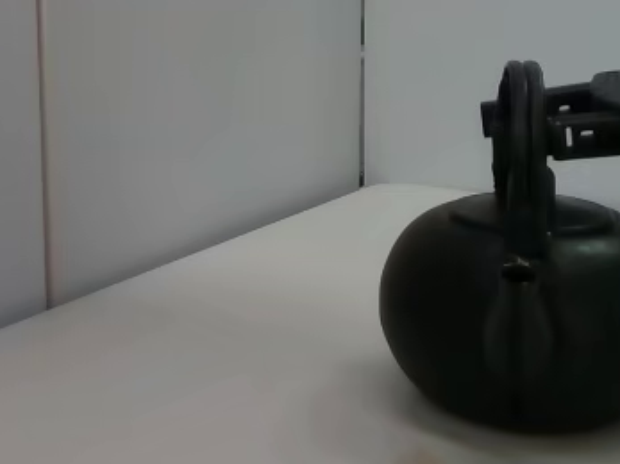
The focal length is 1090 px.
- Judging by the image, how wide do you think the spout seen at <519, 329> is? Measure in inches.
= 1.0
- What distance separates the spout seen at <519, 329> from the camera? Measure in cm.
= 44.1
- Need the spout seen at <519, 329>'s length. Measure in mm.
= 53
